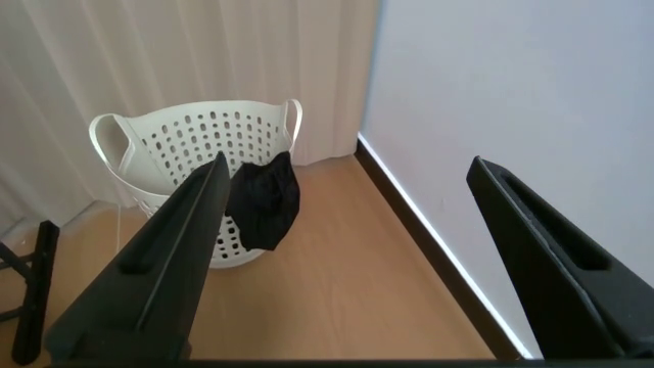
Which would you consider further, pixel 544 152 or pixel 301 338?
pixel 301 338

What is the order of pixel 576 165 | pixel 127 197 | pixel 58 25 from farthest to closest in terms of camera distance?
pixel 127 197
pixel 58 25
pixel 576 165

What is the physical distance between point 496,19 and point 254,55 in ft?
1.83

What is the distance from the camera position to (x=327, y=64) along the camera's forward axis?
3.132 feet

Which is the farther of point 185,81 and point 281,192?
point 185,81

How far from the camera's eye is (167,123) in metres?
0.90

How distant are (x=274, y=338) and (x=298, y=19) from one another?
77.5cm

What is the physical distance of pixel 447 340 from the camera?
789 mm

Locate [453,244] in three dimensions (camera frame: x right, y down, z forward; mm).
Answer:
(316, 153, 839)

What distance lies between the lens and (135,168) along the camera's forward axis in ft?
2.70

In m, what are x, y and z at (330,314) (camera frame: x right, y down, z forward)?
(0.010, 0.324, 0.832)

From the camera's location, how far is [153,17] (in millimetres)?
736

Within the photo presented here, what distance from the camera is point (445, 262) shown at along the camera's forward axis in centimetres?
87.0

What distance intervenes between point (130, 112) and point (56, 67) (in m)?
0.19

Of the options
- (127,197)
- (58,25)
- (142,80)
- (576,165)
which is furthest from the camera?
(127,197)

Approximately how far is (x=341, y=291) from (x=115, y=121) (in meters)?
0.68

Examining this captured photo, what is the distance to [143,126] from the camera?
84.6 centimetres

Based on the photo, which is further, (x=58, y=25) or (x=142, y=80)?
(x=142, y=80)

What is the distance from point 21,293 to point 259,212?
693 mm

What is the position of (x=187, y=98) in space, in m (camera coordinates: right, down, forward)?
(-0.375, -0.229, 0.904)

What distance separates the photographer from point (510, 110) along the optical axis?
0.60 metres

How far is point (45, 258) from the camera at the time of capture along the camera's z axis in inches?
35.53

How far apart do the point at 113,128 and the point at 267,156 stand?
1.295 feet
